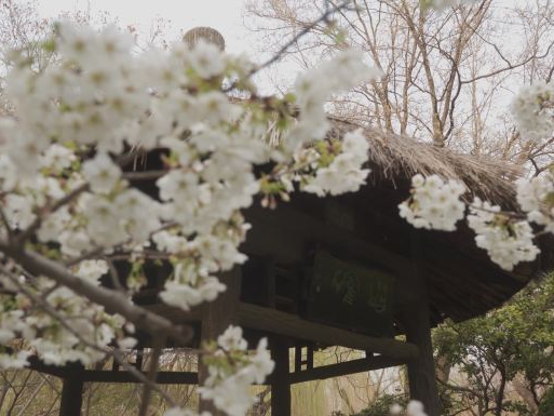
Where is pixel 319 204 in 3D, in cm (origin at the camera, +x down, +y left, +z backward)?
(-2, -27, -367)

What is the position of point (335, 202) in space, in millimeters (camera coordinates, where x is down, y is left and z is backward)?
(-35, -379, -3739)

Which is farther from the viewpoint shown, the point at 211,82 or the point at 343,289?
the point at 343,289

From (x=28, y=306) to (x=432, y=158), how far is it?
2.36 meters

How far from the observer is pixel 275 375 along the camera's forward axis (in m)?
5.27

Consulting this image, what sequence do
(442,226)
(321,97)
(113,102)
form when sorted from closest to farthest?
(113,102)
(321,97)
(442,226)

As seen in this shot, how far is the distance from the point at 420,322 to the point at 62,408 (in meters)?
3.26

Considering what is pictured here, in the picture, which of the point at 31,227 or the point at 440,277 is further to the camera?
the point at 440,277

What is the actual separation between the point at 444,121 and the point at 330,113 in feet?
22.5

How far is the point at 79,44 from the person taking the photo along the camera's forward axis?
90cm

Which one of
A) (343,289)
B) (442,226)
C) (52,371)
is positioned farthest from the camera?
(52,371)

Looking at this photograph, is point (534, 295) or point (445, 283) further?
point (534, 295)

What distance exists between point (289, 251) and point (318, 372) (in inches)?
63.5

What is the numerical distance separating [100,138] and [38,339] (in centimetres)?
94

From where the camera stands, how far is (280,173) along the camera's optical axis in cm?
154

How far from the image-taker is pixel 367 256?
3951mm

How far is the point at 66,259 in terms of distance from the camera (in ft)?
4.89

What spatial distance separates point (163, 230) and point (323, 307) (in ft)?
7.17

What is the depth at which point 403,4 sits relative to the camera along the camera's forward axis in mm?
8937

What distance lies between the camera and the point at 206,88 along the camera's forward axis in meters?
1.06

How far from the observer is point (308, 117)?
1132 mm

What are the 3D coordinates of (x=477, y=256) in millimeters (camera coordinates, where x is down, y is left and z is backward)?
(346, -1428, -4126)

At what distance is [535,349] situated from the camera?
6.38 metres
